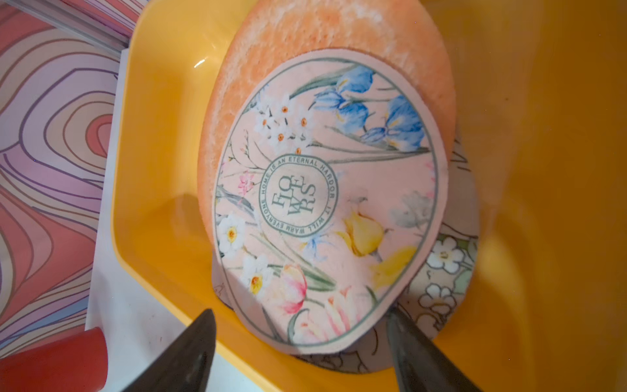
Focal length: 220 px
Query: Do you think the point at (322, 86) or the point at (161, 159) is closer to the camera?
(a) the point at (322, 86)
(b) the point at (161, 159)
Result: (a) the point at (322, 86)
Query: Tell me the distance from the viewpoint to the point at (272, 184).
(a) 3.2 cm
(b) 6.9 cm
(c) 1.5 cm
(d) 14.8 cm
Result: (d) 14.8 cm
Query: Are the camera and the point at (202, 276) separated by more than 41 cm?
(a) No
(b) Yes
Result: (a) No
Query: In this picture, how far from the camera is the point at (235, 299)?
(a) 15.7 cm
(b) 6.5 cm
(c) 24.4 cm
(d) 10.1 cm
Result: (a) 15.7 cm
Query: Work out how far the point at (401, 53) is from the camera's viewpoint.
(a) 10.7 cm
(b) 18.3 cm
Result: (a) 10.7 cm
